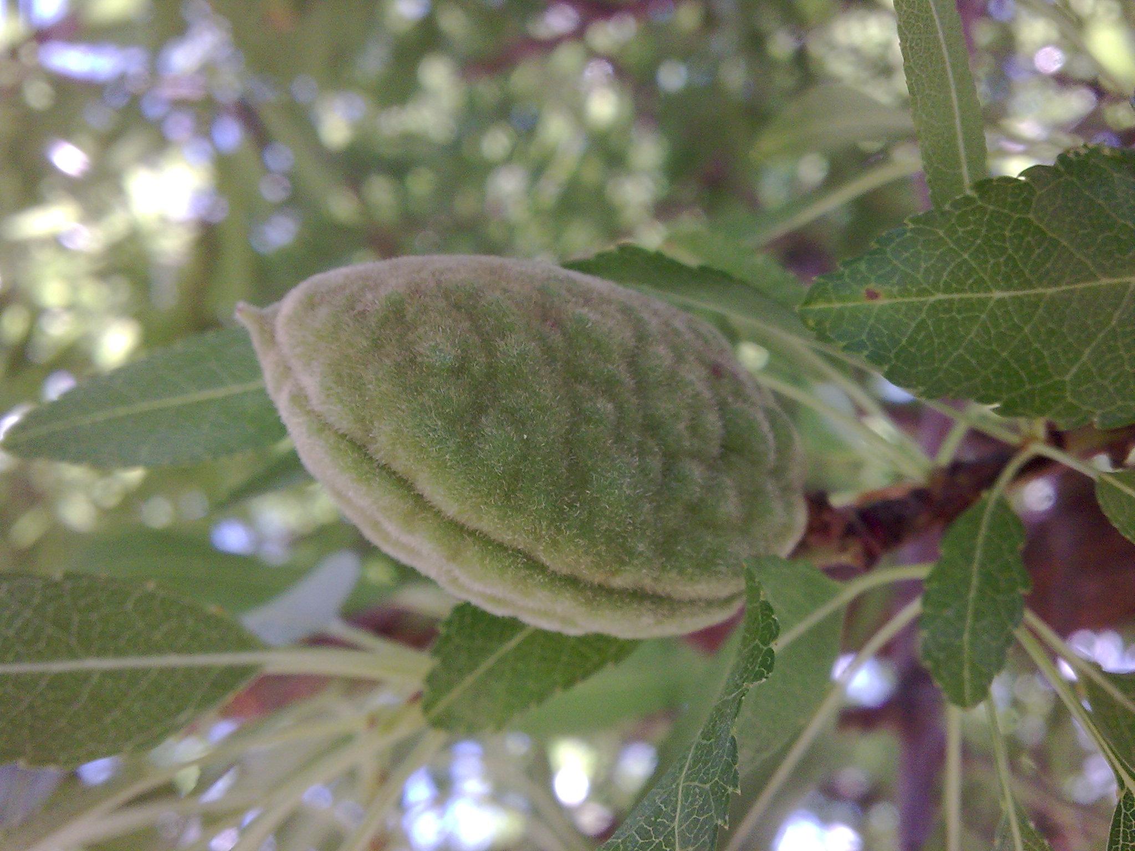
For this image, determine the depth of the spot at pixel (1053,344). Answer: 3.5 inches
What distance separates the green almond fruit from the camera? Answer: 3.4 inches
Please tell me the depth of the dark green leaf @ (698,288) as seen from the camera. Answer: 4.2 inches
